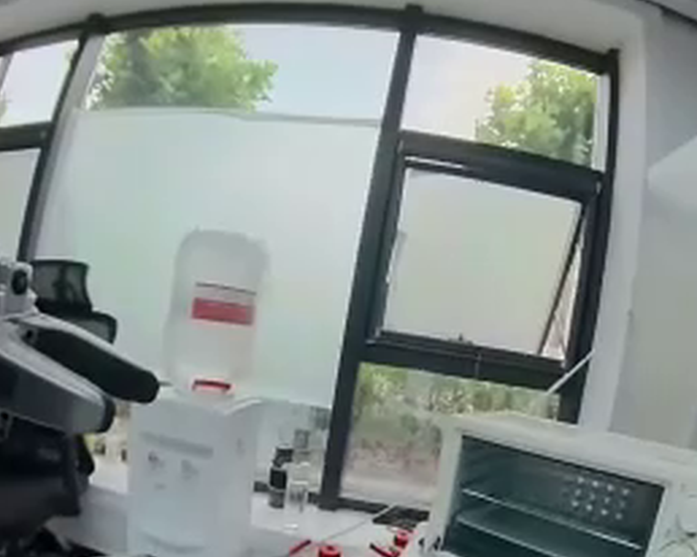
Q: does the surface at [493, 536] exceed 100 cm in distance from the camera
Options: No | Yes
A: No
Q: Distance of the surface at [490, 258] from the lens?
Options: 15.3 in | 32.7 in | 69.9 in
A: 69.9 in
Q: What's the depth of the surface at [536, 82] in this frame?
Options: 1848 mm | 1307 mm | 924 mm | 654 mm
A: 1848 mm
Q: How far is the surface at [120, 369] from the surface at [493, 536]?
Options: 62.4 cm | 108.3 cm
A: 62.4 cm
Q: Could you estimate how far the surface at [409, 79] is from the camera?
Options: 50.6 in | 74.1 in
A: 74.1 in
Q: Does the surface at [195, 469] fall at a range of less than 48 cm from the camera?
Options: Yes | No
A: No
